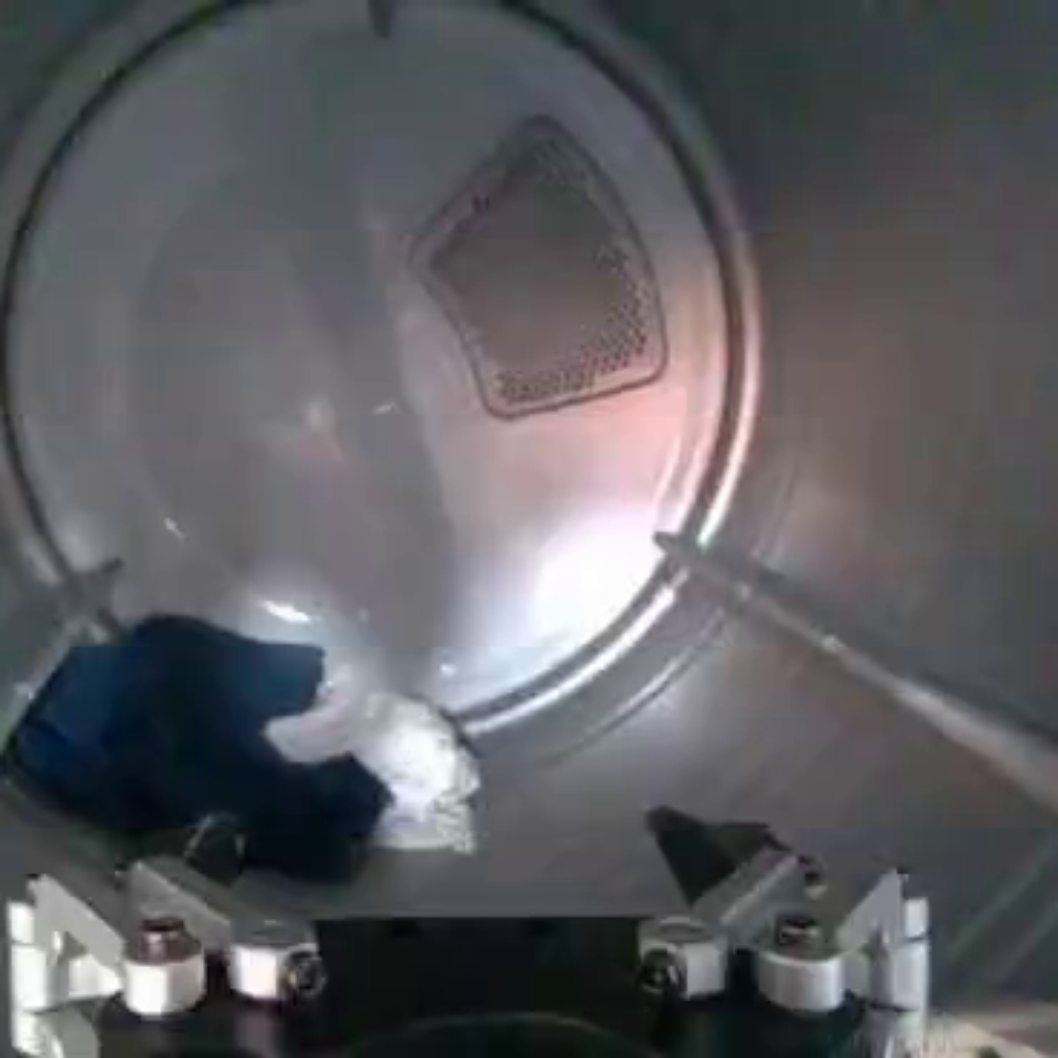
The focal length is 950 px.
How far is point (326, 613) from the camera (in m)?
0.062
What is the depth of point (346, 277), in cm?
5.8
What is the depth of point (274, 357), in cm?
5.9
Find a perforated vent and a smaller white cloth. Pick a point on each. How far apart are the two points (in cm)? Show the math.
Perforated vent: pixel (536, 268), depth ≈ 5.9 cm
Smaller white cloth: pixel (375, 725), depth ≈ 5.7 cm
Difference in the image plane ≈ 3.0 cm
Depth difference = 5.9 - 5.7 = 0.2 cm
Distance = √(difference in the image plane² + depth difference²) = √(3.0² + 0.2²) = 3.0 cm
